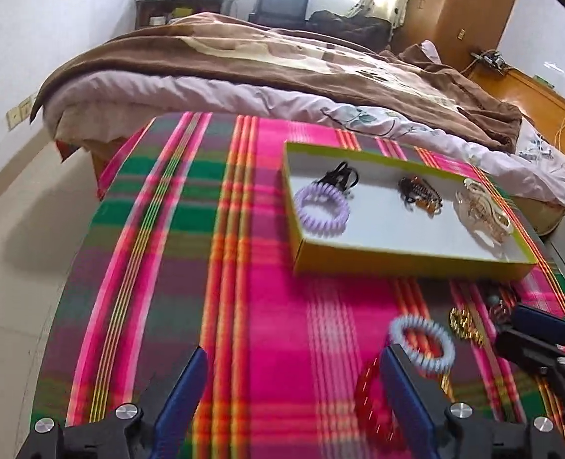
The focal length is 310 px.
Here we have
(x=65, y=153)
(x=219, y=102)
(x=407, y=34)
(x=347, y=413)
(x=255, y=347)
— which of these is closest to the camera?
(x=347, y=413)

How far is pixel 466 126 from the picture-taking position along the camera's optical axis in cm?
93.5

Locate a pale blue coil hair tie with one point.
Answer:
[422,343]

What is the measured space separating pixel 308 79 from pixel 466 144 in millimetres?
498

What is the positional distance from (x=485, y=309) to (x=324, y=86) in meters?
0.741

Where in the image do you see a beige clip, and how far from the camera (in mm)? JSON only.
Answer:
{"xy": [484, 211], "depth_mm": 305}

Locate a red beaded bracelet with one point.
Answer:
(374,408)

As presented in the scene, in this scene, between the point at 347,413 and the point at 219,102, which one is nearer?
the point at 347,413

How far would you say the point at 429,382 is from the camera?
3.29 inches

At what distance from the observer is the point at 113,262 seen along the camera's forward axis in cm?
20.1

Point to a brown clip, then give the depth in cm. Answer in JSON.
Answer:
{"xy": [419, 194], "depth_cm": 33.0}

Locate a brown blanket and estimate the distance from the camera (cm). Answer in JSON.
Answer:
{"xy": [275, 59], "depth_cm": 93.5}

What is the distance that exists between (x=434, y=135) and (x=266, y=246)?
2.244 feet

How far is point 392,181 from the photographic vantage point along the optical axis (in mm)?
349

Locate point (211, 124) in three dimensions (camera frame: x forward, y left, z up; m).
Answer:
(0.387, 0.094, 0.141)

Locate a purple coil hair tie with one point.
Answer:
[322, 214]

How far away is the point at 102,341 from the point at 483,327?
0.297m

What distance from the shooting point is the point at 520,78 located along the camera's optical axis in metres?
1.364

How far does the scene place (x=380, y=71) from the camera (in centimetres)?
124.8

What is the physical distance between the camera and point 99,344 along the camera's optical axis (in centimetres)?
15.5

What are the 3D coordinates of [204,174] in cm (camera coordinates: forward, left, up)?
(29.9, 7.9, 5.7)

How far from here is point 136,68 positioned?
59.7 centimetres

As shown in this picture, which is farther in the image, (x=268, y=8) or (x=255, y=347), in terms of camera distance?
(x=268, y=8)
